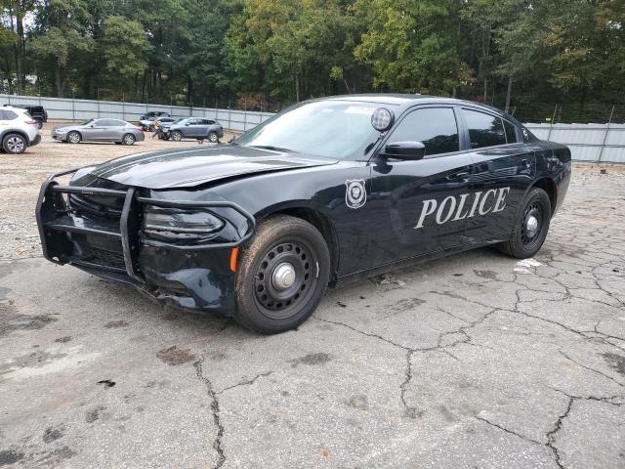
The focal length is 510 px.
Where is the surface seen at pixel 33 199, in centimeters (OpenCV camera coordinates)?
(-445, -55, 816)

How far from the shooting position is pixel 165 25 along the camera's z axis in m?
54.3

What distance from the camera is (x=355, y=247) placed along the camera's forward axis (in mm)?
3668

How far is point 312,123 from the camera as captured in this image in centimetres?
424

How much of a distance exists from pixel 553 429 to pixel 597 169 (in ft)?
58.5

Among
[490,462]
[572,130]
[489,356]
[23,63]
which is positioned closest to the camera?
[490,462]

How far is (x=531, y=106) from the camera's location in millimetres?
32344

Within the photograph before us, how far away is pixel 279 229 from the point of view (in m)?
3.17

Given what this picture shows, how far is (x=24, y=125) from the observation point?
1523 cm

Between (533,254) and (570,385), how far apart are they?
2.99 meters

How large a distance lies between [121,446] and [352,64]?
149ft

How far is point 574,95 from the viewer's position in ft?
111

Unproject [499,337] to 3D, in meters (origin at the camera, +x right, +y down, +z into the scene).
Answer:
(1.29, 0.71, 3.52)

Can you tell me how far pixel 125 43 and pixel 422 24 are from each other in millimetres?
28641

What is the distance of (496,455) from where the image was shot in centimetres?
226

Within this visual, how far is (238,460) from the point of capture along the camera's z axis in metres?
2.15

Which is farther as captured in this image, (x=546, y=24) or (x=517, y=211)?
(x=546, y=24)

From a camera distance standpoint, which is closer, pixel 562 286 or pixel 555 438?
pixel 555 438

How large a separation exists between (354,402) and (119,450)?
113cm

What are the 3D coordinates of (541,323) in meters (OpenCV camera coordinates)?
(1.69, 0.66, 3.79)

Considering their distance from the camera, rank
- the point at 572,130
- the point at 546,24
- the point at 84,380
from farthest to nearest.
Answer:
1. the point at 546,24
2. the point at 572,130
3. the point at 84,380

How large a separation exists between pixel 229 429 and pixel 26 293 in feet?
8.20
